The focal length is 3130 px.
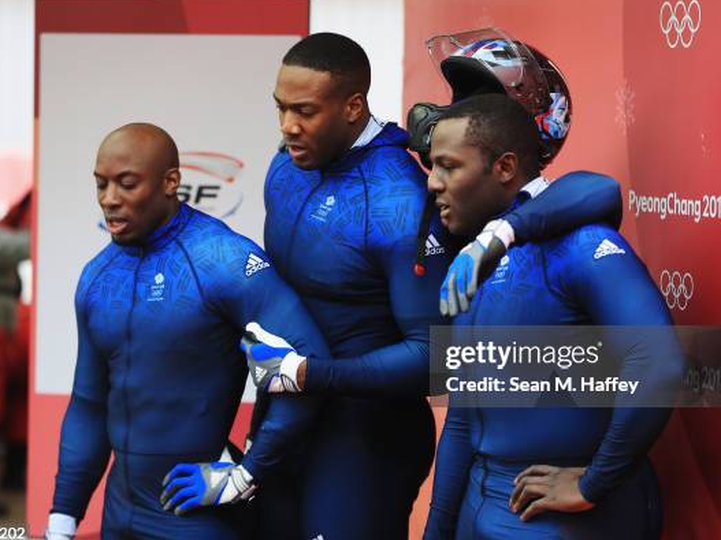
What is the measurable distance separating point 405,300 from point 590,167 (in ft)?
5.34

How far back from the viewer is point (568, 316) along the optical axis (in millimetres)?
5907

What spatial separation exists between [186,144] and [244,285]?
4.93 meters

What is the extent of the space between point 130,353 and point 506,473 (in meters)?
1.05

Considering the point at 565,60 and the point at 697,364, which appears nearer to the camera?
the point at 697,364

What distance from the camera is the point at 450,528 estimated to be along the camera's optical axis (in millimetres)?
6539

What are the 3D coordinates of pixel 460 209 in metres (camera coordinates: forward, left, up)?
(6.16, -0.20, 0.12)

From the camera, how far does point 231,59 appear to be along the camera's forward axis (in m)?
11.4

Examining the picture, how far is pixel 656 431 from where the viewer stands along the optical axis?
18.7ft

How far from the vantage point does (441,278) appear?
21.5ft

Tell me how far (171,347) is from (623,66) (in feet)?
5.02

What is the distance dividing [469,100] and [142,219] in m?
0.91

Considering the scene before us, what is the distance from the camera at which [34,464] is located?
11872mm

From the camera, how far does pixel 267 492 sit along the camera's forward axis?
702cm

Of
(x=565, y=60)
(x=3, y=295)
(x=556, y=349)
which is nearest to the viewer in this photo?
(x=556, y=349)

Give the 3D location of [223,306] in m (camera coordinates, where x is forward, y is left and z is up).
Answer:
(6.67, 0.29, -0.08)

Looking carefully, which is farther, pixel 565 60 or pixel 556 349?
pixel 565 60

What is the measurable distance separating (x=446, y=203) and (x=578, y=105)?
2182 mm

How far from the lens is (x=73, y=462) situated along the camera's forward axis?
7.06 metres

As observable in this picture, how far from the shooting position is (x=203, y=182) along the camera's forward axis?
11.5 m

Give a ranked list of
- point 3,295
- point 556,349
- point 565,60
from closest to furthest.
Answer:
point 556,349, point 565,60, point 3,295

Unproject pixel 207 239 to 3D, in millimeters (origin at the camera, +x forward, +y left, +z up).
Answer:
(6808, 334, 66)

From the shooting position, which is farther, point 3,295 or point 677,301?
point 3,295
